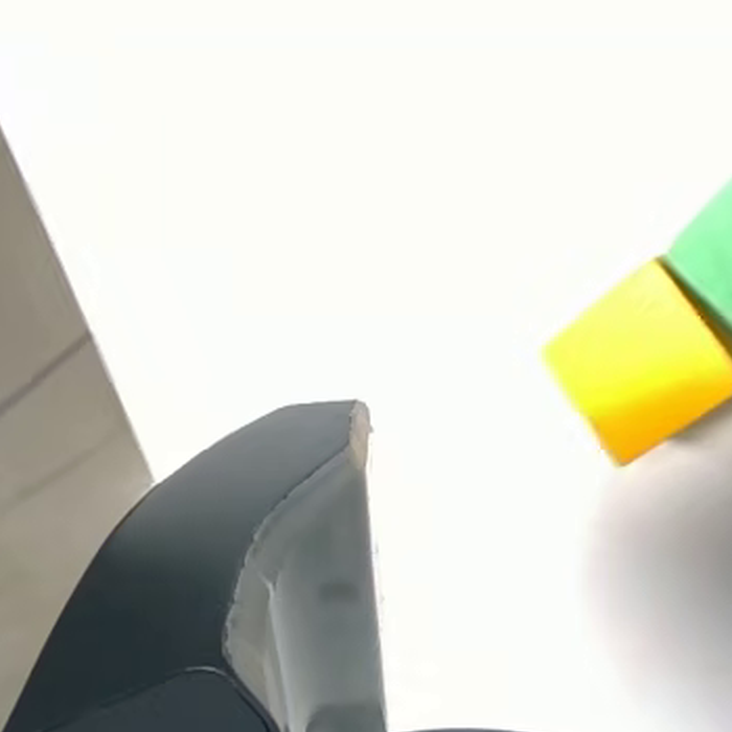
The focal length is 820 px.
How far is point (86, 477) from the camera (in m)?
1.633
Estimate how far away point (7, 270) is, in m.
1.620
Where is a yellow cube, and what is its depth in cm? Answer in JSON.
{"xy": [643, 367], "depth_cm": 21.2}
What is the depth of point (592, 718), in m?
0.295
